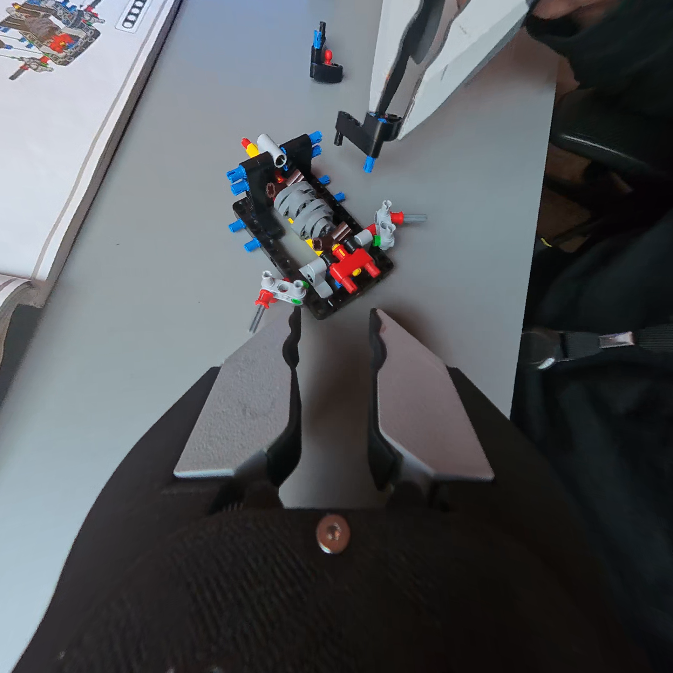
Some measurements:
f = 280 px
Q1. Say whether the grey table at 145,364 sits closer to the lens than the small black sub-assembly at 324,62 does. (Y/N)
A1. Y.

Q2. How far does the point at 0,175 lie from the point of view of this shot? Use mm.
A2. 156 millimetres.

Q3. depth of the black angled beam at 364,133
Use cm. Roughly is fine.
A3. 15 centimetres.

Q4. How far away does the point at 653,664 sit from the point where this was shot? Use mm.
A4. 159 millimetres.

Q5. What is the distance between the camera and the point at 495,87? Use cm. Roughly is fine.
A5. 24 centimetres.

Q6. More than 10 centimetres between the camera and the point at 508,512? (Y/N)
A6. N.

